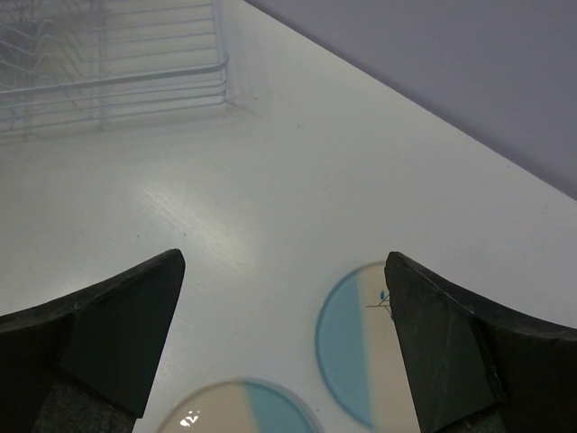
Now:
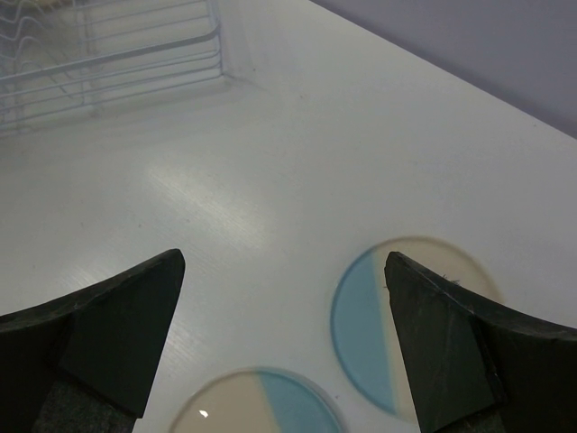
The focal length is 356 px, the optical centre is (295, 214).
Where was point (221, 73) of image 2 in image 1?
[224, 100]
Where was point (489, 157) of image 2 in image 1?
[466, 192]
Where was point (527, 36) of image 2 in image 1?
[500, 89]
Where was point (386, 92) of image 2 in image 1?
[375, 128]
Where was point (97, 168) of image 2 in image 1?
[101, 179]
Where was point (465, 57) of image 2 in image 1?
[447, 102]
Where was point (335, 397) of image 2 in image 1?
[316, 410]
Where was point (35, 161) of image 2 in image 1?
[40, 169]
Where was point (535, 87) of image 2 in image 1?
[507, 133]
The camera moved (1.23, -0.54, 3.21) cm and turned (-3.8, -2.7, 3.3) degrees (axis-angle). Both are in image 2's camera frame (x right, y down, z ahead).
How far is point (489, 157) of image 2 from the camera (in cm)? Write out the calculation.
Same point in image 1: (466, 192)
Lens distortion: small
Corrected for the turn = (466, 192) rotated by (3.8, 2.7, -3.3) degrees = (486, 157)
Disparity in x = 486 − 489 = -3 px, too small to triangulate
Depth ≈ 46.5 cm
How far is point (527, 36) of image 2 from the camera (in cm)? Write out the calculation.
Same point in image 1: (500, 89)
Lens distortion: small
Corrected for the turn = (500, 89) rotated by (3.8, 2.7, -3.3) degrees = (520, 45)
Disparity in y = 45 − 36 = 9 px, too small to triangulate
Depth ≈ 39.5 cm
